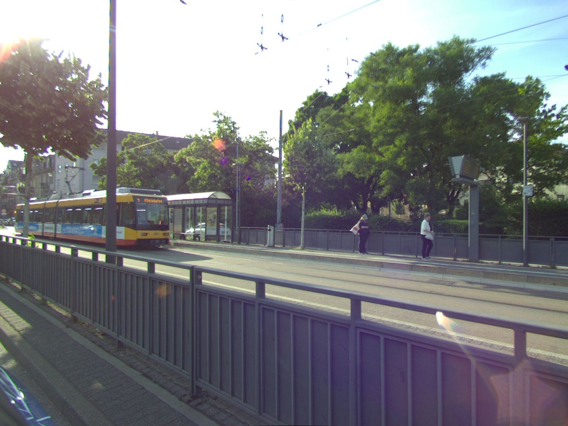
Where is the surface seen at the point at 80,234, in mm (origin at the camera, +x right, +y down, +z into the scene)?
(-12950, 1309, 22951)

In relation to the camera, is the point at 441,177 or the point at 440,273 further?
the point at 441,177

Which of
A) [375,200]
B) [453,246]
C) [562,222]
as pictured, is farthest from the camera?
[375,200]

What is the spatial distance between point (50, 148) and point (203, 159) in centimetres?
2667

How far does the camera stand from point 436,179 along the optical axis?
67.2ft

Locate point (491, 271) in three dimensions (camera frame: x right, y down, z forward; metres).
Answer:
(5.52, 1.52, 9.26)

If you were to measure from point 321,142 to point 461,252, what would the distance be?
7.68m

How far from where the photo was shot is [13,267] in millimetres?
7040

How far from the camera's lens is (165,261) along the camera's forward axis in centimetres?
1430

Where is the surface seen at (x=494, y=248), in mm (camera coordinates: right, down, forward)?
(7038, 1156, 11626)

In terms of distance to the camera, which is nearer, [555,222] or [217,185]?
[555,222]

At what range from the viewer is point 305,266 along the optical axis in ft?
42.4

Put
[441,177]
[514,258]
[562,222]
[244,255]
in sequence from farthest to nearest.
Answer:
[441,177]
[562,222]
[244,255]
[514,258]

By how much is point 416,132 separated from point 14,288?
58.8 feet

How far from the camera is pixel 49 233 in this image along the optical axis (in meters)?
27.7

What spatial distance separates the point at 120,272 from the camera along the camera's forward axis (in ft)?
28.2

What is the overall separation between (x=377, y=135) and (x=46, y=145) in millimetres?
16288

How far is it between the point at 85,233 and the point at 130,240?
19.2 ft

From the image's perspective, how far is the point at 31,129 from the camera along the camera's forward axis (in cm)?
828

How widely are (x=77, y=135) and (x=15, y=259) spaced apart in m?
3.40

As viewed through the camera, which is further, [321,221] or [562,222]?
[321,221]

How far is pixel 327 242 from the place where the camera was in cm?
1639

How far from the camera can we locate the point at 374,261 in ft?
38.1
